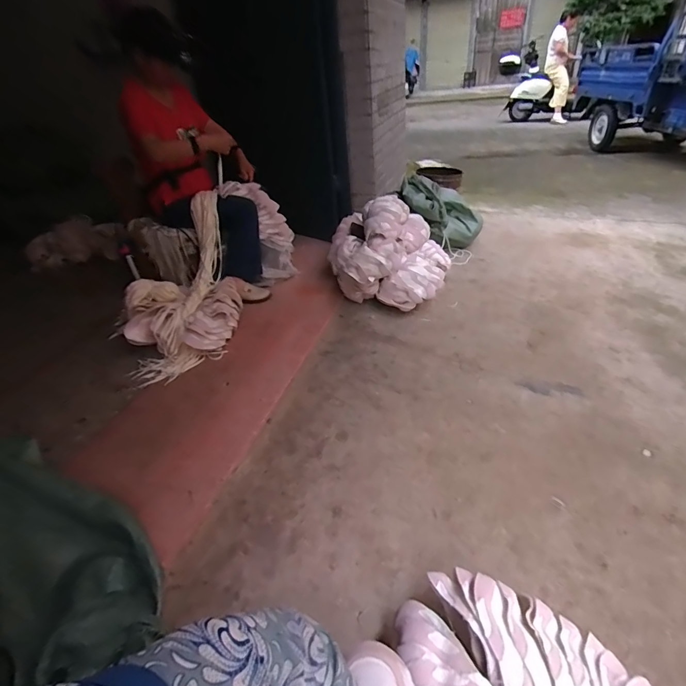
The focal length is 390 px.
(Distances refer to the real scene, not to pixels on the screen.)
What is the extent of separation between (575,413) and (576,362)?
294 mm

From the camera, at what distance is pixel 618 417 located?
48.58 inches

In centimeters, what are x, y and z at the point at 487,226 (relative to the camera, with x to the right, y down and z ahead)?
(89.6, -72.3, 244.1)

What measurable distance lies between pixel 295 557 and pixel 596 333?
1.438m

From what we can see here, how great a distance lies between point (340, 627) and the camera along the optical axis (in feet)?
2.606

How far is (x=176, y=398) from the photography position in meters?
1.383

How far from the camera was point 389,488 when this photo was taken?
106.8cm

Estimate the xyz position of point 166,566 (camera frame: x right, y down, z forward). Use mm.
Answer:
(-402, 510, 899)

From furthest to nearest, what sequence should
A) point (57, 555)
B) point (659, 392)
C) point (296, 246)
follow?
point (296, 246) → point (659, 392) → point (57, 555)

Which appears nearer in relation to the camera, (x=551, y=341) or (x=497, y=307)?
(x=551, y=341)

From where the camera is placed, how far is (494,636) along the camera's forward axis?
0.653 meters

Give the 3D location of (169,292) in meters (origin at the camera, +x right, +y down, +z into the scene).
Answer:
(-0.685, -0.201, 1.556)

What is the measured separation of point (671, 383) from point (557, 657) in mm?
1151

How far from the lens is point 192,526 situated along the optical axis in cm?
99.3

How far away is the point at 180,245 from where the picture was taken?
179.3cm

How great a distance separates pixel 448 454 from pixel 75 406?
1.253 m

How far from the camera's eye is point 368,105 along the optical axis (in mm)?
2020

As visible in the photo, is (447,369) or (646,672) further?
(447,369)

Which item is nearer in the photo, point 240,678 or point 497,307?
point 240,678

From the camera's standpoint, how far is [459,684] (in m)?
0.620

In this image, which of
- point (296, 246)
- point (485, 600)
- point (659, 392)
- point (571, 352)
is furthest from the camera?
point (296, 246)

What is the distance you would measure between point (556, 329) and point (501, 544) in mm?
996

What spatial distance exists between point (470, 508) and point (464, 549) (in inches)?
4.42
